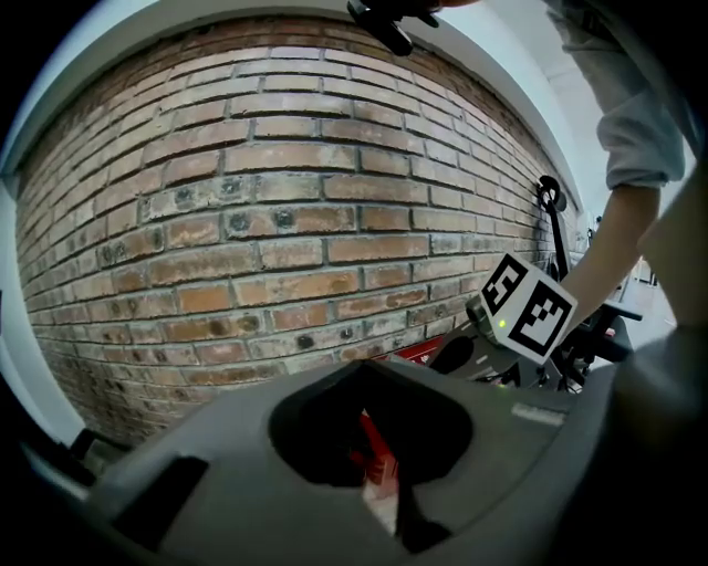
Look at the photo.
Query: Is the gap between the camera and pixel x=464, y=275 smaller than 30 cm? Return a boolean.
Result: False
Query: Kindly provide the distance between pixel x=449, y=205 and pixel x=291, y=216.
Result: Approx. 37.1 cm
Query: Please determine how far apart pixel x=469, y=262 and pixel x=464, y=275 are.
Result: Approx. 4.3 cm
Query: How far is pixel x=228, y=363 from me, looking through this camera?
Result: Approx. 27.8 cm
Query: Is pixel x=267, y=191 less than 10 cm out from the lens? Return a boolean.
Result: False
